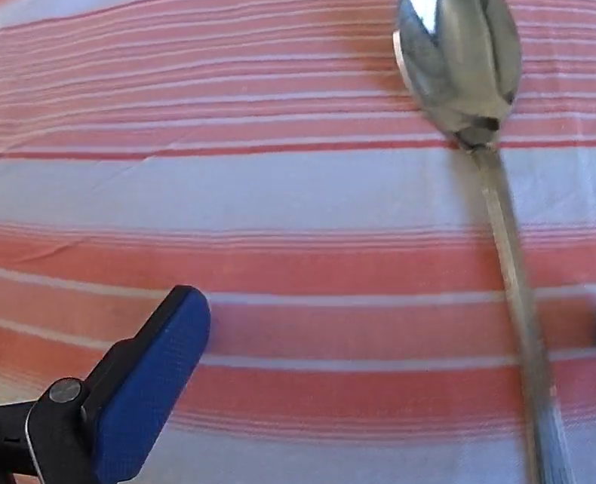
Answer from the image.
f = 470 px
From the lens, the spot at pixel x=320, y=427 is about 108 mm away.
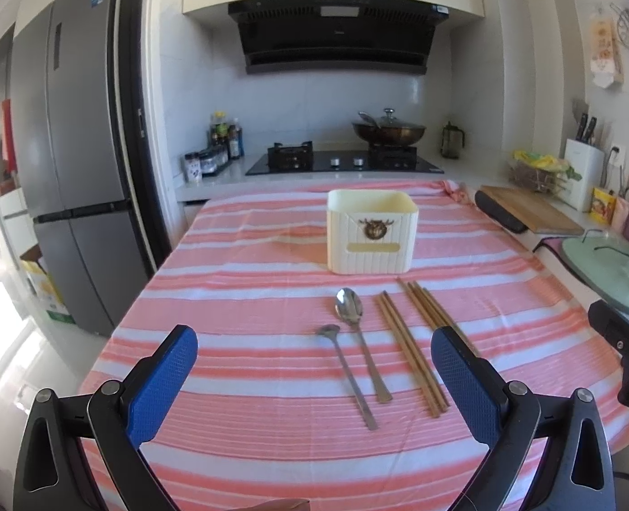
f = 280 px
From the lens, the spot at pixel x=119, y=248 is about 940 mm away.
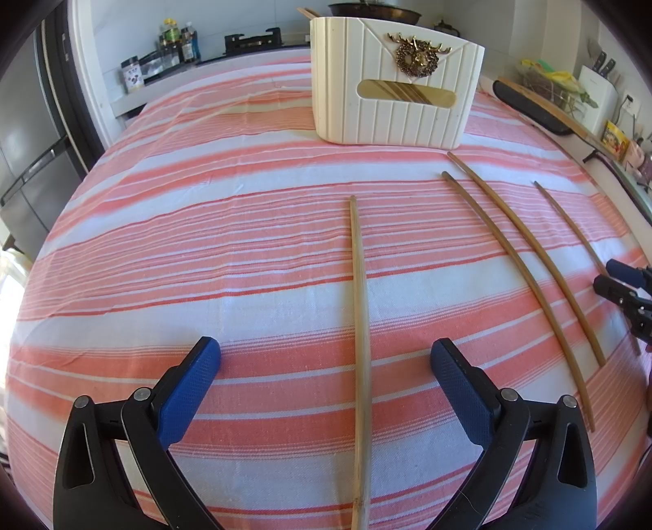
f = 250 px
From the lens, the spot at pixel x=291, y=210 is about 162 mm away.
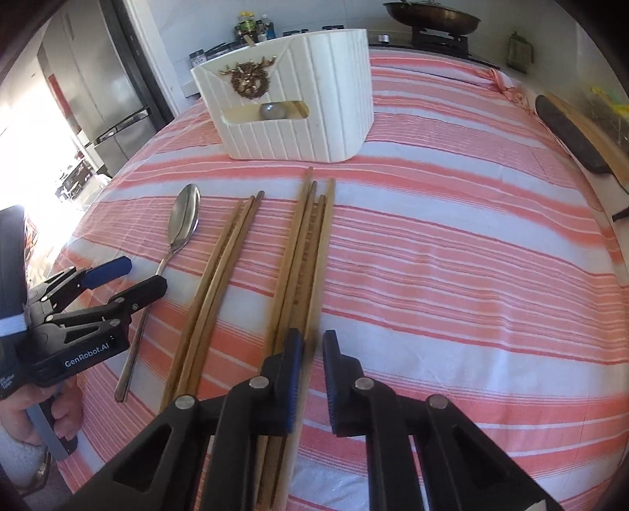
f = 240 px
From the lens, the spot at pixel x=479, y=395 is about 94 mm away.
